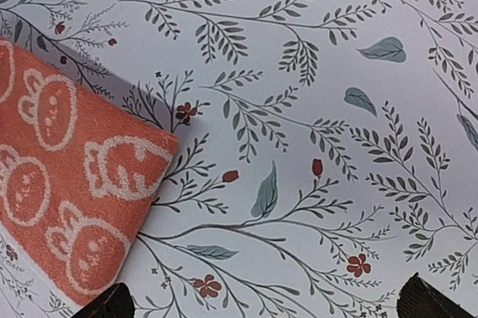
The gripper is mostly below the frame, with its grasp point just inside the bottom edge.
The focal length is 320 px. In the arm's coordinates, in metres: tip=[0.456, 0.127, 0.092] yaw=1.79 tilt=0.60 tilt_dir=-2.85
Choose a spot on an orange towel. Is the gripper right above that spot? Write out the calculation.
Orange towel: pixel (65, 169)
Going straight down, the gripper lands at: (273, 253)
Offset right in the image ≈ -0.129 m
Offset up in the image ≈ 0.048 m
Image right, in the arm's axes = (cos(yaw), sin(yaw)) = (cos(1.79), sin(1.79)) = (-0.217, 0.976)
Image up, in the arm's axes = (-sin(yaw), cos(yaw)) = (-0.976, -0.217)
Move = offset right × image right + offset up × image up = -0.129 × (-0.217, 0.976) + 0.048 × (-0.976, -0.217) = (-0.019, -0.136) m
Target = tip + move = (0.456, 0.127) + (-0.019, -0.136) = (0.437, -0.009) m
Length of the move = √((-0.019)² + (-0.136)²) = 0.137 m
Lined up (within 0.02 m)? 0.137 ≥ 0.02, so no
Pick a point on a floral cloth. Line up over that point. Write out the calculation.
Floral cloth: pixel (351, 74)
Going straight down, the gripper lands at: (273, 253)
Offset right in the image ≈ 0.050 m
Offset up in the image ≈ 0.105 m
Image right, in the arm's axes = (cos(yaw), sin(yaw)) = (cos(1.79), sin(1.79)) = (-0.217, 0.976)
Image up, in the arm's axes = (-sin(yaw), cos(yaw)) = (-0.976, -0.217)
Move = offset right × image right + offset up × image up = 0.050 × (-0.217, 0.976) + 0.105 × (-0.976, -0.217) = (-0.113, 0.026) m
Target = tip + move = (0.456, 0.127) + (-0.113, 0.026) = (0.343, 0.153) m
Length of the move = √((-0.113)² + 0.026²) = 0.116 m
Lined up before the move (within 0.02 m)? 0.116 ≥ 0.02, so no
